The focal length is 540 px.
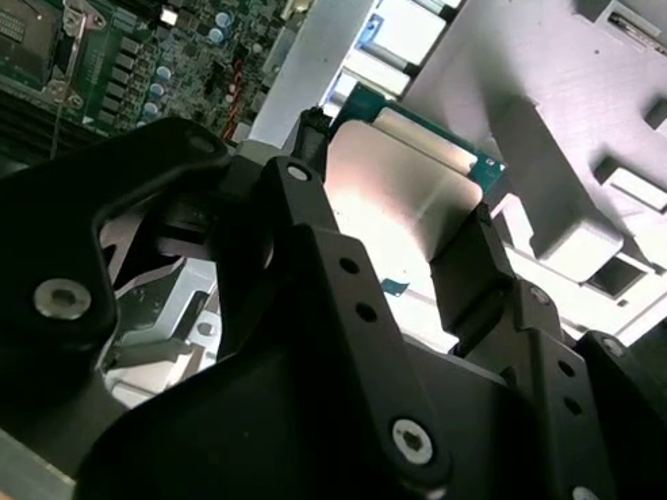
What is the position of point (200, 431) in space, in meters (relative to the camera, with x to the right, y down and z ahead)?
(-0.015, 0.021, 0.064)

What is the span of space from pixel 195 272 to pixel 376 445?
19.5 cm

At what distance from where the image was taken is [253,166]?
0.404ft

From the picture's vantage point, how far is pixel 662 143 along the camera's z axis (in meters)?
0.344

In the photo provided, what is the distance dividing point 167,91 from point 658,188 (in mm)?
328

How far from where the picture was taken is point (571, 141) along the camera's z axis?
347 millimetres

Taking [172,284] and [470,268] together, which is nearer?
[470,268]

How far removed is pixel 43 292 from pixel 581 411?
83 millimetres

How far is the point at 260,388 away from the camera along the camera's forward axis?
72 millimetres

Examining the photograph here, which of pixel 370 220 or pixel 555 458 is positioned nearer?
pixel 555 458

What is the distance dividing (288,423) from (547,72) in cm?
31.3

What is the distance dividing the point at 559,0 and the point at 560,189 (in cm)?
12.3

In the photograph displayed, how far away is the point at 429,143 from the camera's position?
0.155m

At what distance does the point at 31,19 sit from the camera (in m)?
0.300

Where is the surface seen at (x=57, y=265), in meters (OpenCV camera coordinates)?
(-0.037, 0.002, 0.072)

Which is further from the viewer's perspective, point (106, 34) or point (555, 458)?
point (106, 34)

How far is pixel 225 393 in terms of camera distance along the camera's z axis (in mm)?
69

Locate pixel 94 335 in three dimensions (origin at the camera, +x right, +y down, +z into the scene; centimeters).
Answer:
(-3.0, 1.1, 6.7)

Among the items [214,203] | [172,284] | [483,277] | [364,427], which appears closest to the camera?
[364,427]

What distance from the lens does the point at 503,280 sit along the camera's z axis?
0.428 feet

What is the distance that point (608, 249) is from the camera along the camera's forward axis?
0.227 metres

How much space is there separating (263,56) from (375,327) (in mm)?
265

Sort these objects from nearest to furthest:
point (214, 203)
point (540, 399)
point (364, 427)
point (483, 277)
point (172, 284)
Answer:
point (364, 427)
point (540, 399)
point (214, 203)
point (483, 277)
point (172, 284)
